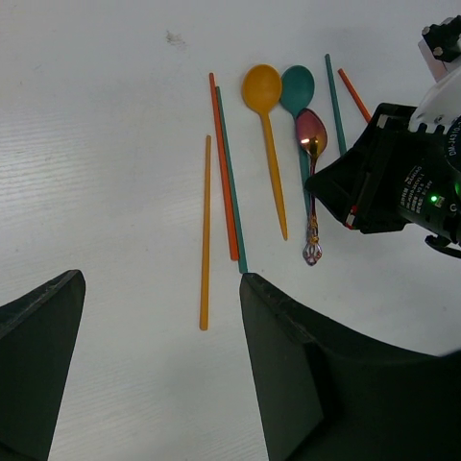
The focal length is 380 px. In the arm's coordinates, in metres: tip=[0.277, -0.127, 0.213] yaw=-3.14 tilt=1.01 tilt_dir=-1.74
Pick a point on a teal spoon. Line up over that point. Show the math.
Teal spoon: at (298, 79)
Where the gripper would land: (112, 277)
Gap right in the picture: about 0.177 m
Gap up in the picture: about 0.202 m
Picture right, in the arm's axes = (cos(yaw), sin(yaw)) = (cos(-3.14), sin(-3.14)) = (-1.000, -0.002)
Picture up, in the arm's axes = (-sin(yaw), cos(yaw)) = (0.002, -1.000)
Move = gap right * picture right + gap up * picture up = 0.177 * (-1.000, -0.002) + 0.202 * (0.002, -1.000) = (-0.177, -0.202) m
New position = tip + move = (0.277, -0.127) + (-0.177, -0.202) = (0.100, -0.329) m
Distance to move = sqrt((-0.177)^2 + (-0.202)^2) = 0.269 m
Lined up before the move (within 0.02 m)? 0.269 >= 0.02, so no
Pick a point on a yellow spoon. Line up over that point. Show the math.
Yellow spoon: at (261, 88)
Where the gripper would land: (112, 277)
Gap right in the picture: about 0.139 m
Gap up in the picture: about 0.188 m
Picture right, in the arm's axes = (cos(yaw), sin(yaw)) = (cos(-3.14), sin(-3.14)) = (-1.000, -0.002)
Picture up, in the arm's axes = (-sin(yaw), cos(yaw)) = (0.002, -1.000)
Move = gap right * picture right + gap up * picture up = 0.139 * (-1.000, -0.002) + 0.188 * (0.002, -1.000) = (-0.139, -0.188) m
New position = tip + move = (0.277, -0.127) + (-0.139, -0.188) = (0.138, -0.315) m
Distance to move = sqrt((-0.139)^2 + (-0.188)^2) = 0.234 m
Lined up before the move (within 0.02 m)? 0.234 >= 0.02, so no
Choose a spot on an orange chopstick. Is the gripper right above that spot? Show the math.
Orange chopstick: at (233, 247)
Where the gripper would land: (112, 277)
Gap right in the picture: about 0.115 m
Gap up in the picture: about 0.030 m
Picture right, in the arm's axes = (cos(yaw), sin(yaw)) = (cos(-3.14), sin(-3.14)) = (-1.000, -0.002)
Picture up, in the arm's axes = (-sin(yaw), cos(yaw)) = (0.002, -1.000)
Move = gap right * picture right + gap up * picture up = 0.115 * (-1.000, -0.002) + 0.030 * (0.002, -1.000) = (-0.115, -0.030) m
New position = tip + move = (0.277, -0.127) + (-0.115, -0.030) = (0.162, -0.157) m
Distance to move = sqrt((-0.115)^2 + (-0.030)^2) = 0.119 m
Lined up (within 0.02 m)? 0.119 >= 0.02, so no
